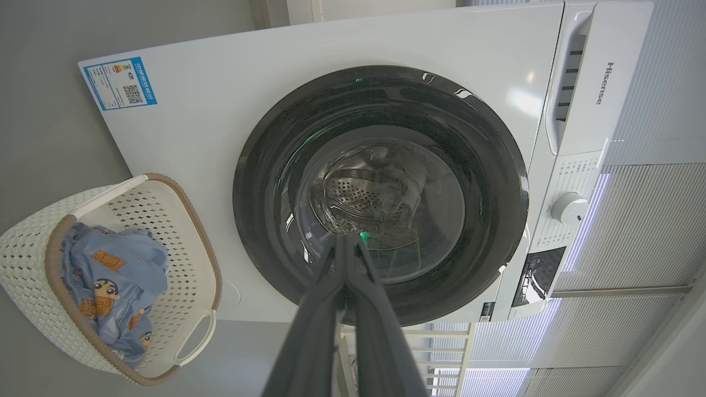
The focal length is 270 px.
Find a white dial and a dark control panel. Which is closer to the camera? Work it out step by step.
White dial: at (570, 208), depth ≈ 43.1 cm
Dark control panel: at (538, 275), depth ≈ 52.4 cm
Compare the depths: 43.1 < 52.4
Closer to the camera: white dial
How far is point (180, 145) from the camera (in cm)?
43.2
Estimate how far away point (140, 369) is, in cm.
39.0
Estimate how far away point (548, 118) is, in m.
0.37
